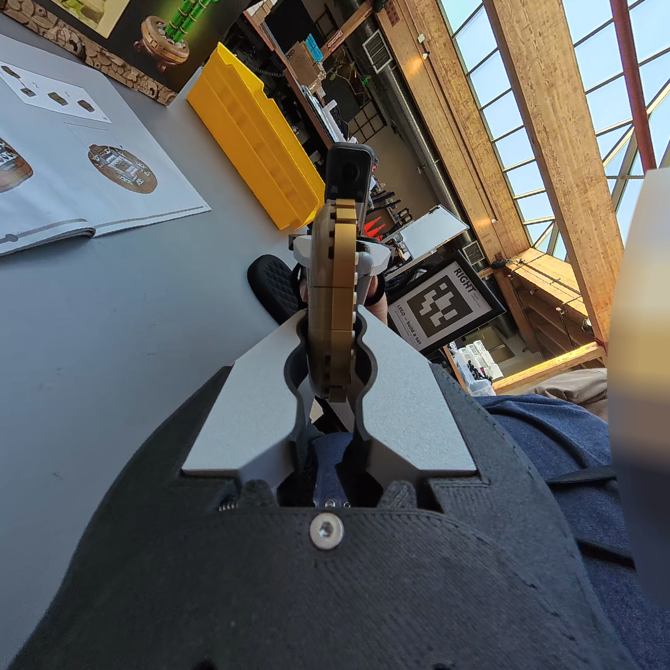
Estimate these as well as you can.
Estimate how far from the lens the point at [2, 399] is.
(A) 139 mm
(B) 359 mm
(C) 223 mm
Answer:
(A)
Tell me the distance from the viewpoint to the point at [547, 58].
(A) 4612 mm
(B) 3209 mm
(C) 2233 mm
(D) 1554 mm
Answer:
(B)
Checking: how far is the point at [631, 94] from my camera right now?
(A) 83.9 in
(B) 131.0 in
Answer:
(B)
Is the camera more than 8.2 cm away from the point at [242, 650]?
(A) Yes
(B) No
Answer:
(B)
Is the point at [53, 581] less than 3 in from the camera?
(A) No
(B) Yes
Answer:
(A)
